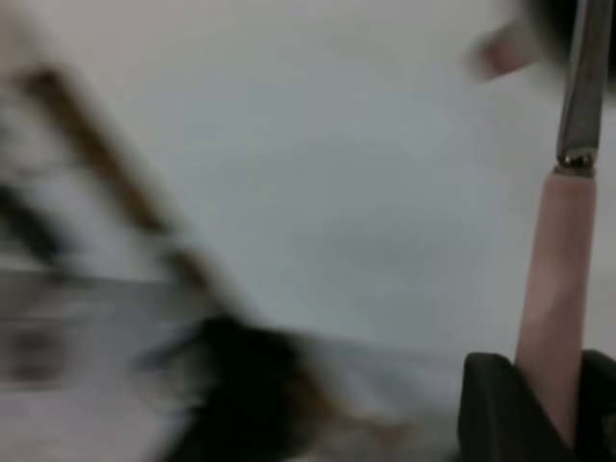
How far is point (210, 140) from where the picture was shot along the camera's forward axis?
1.869ft

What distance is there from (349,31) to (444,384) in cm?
33.9

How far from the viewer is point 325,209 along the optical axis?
1.703ft

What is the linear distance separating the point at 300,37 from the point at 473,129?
0.451 ft

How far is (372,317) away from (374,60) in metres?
0.269

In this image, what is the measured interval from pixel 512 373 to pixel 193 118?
1.629 feet

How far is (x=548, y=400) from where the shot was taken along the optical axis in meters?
0.113

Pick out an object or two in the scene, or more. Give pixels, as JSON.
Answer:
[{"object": "pink spoon", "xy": [558, 260]}]

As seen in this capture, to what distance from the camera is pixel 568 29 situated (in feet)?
0.976

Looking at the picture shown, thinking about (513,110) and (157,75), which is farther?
(157,75)

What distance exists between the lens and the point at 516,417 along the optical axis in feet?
0.320

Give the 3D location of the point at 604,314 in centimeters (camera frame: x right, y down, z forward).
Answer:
(19.7, 5.1, 38.5)

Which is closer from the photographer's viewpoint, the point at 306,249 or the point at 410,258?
the point at 410,258

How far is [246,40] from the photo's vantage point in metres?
0.450

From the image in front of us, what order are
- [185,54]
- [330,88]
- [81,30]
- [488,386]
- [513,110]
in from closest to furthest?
[488,386] → [513,110] → [330,88] → [185,54] → [81,30]

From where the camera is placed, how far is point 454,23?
1.102 ft

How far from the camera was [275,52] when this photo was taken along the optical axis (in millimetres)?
437

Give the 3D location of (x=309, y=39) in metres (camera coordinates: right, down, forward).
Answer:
(0.005, -0.137, 0.410)
